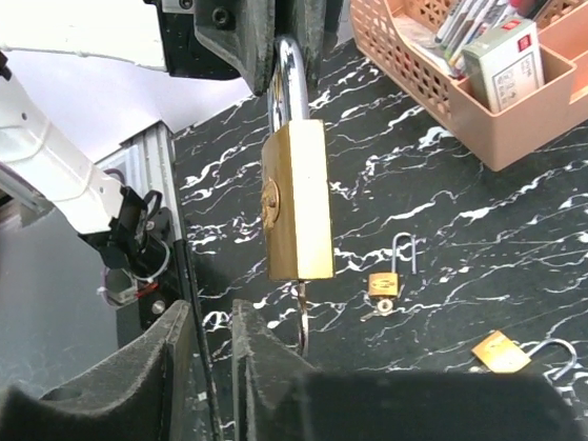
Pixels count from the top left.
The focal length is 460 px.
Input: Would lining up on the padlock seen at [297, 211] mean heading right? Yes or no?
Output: Yes.
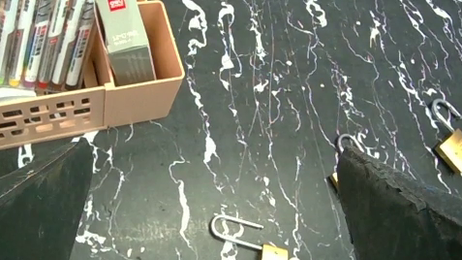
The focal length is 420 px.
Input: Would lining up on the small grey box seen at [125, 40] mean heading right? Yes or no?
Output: No.
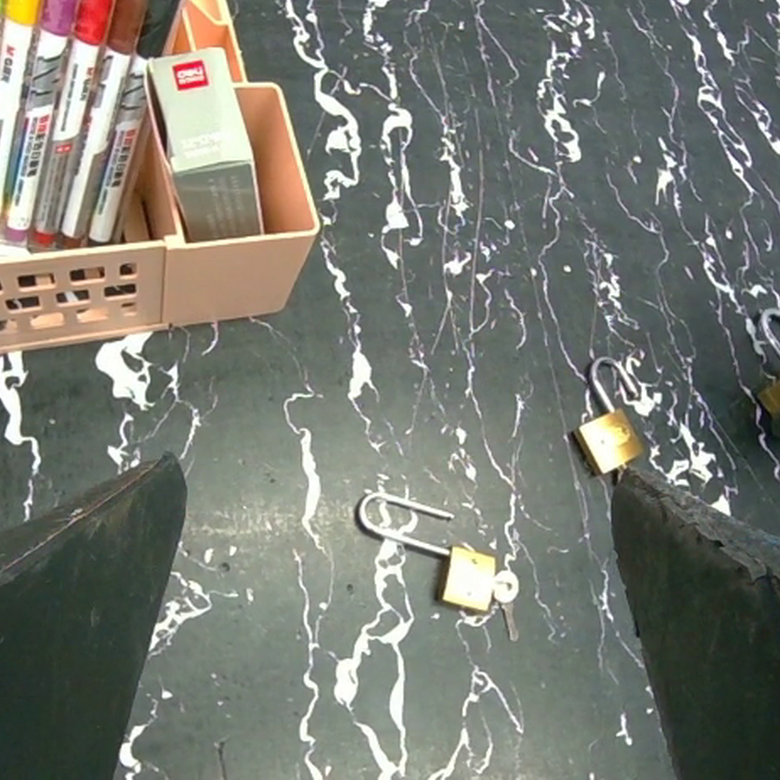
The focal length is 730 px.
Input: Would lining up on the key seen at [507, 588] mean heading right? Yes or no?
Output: Yes.
